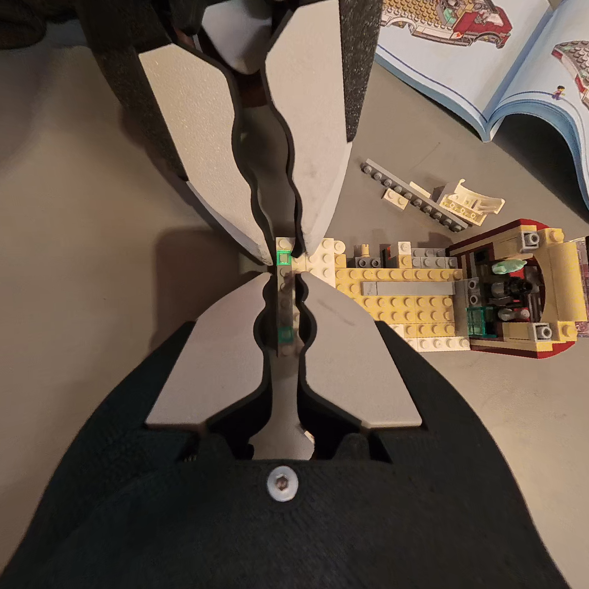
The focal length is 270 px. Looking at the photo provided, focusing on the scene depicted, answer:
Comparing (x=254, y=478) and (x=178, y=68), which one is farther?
(x=178, y=68)

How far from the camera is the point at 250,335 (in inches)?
3.50

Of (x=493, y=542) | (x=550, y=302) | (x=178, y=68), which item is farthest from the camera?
(x=550, y=302)

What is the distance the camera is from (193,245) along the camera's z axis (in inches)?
6.39

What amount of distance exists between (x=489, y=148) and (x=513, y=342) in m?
0.151

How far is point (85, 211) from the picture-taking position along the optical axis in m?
0.154

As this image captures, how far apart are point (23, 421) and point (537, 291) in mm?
260

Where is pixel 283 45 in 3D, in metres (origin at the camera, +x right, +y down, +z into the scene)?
(-0.004, -0.081, 0.089)

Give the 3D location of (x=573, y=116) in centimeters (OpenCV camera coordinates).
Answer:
(16.3, -10.4, 16.4)

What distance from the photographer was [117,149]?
0.161 m

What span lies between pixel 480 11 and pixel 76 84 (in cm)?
28.5

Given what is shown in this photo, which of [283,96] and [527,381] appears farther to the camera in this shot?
[527,381]

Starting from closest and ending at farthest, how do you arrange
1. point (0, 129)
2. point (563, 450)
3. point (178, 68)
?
point (178, 68), point (0, 129), point (563, 450)

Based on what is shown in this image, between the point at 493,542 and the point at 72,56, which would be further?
the point at 72,56

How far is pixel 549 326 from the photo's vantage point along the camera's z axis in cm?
12.0

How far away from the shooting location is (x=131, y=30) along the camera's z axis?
8.5 centimetres

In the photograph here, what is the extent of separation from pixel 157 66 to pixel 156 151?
8.4 cm

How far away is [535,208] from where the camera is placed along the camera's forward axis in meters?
0.205

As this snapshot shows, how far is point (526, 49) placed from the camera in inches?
8.16

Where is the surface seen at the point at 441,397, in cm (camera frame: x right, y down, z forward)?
(3.7, 2.6, 7.1)

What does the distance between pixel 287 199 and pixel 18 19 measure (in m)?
0.176

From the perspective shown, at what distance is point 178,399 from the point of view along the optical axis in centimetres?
6.8

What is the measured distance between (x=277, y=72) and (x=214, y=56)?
42mm
